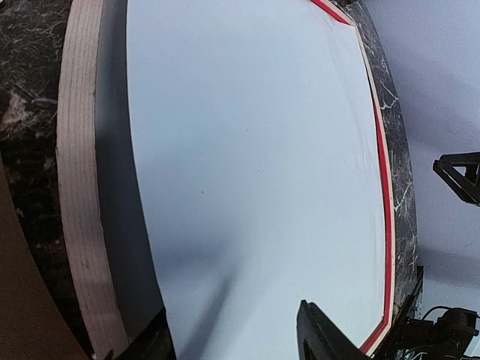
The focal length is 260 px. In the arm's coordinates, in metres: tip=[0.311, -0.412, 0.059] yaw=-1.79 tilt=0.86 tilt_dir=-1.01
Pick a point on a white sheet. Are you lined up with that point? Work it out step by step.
White sheet: pixel (252, 120)
Spot straight below the gripper: (191, 295)
Error right in the image ≈ 0.042 m
Error up in the image ≈ 0.102 m
Image right, in the arm's axes = (cos(yaw), sin(yaw)) = (cos(-1.79), sin(-1.79)) = (-0.217, -0.976)
Image up, in the arm's axes = (-sin(yaw), cos(yaw)) = (0.976, -0.217)
Move = error right × image right + error up × image up = 0.042 × (-0.217, -0.976) + 0.102 × (0.976, -0.217) = (0.090, -0.063) m
New position = tip + move = (0.311, -0.412) + (0.090, -0.063) = (0.401, -0.475) m
Distance to move = √(0.090² + (-0.063)²) = 0.110 m
Lined up (within 0.02 m)? 0.110 ≥ 0.02, so no
